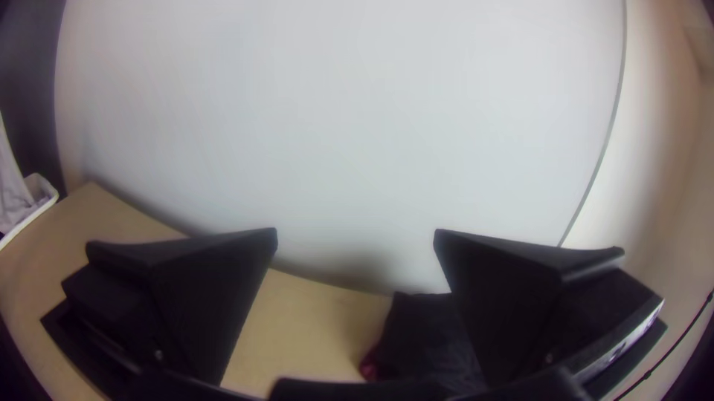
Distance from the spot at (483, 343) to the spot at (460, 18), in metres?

0.516

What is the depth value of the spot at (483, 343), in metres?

0.062

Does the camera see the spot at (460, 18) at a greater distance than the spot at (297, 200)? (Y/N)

N

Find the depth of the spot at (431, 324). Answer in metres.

0.328

